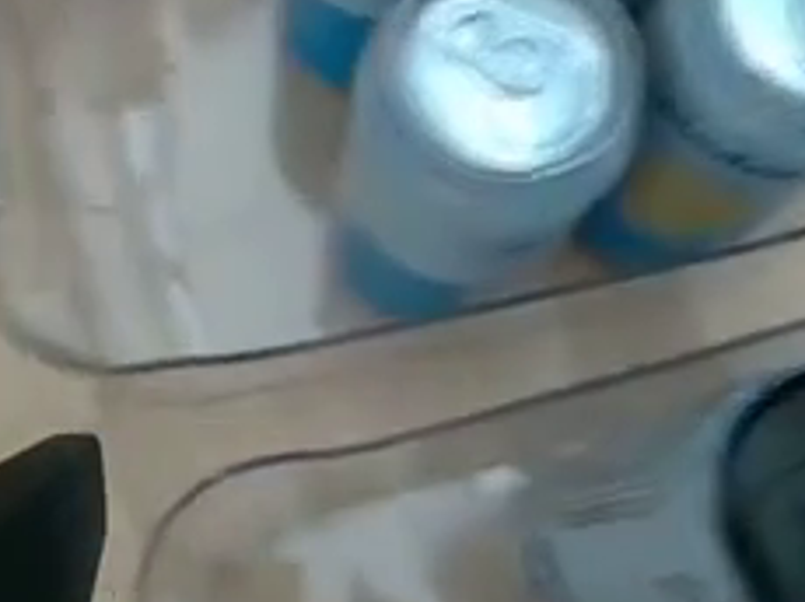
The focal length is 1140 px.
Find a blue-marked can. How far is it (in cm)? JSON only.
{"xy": [498, 89], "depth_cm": 24.9}
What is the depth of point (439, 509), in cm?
34.7
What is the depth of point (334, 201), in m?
0.368
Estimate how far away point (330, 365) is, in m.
0.354
